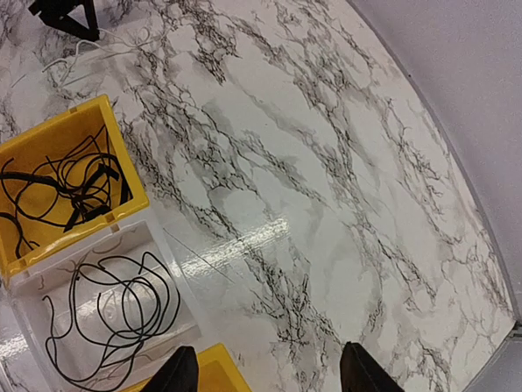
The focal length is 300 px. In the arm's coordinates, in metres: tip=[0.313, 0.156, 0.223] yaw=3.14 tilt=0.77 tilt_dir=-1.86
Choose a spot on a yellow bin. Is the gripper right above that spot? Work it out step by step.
Yellow bin: pixel (85, 131)
Spot straight below the gripper: (215, 314)
Offset right in the image ≈ -0.143 m
Offset up in the image ≈ 0.169 m
Image right, in the arm's axes = (cos(yaw), sin(yaw)) = (cos(3.14), sin(3.14)) = (-1.000, 0.002)
Image up, in the arm's axes = (-sin(yaw), cos(yaw)) = (-0.002, -1.000)
Move = offset right × image right + offset up × image up = -0.143 × (-1.000, 0.002) + 0.169 × (-0.002, -1.000) = (0.143, -0.169) m
Goal = tip + move = (0.313, 0.156) + (0.143, -0.169) = (0.456, -0.013) m
Length of the move = √(0.143² + (-0.169)²) = 0.221 m
Lined up (within 0.02 m)? 0.221 ≥ 0.02, so no
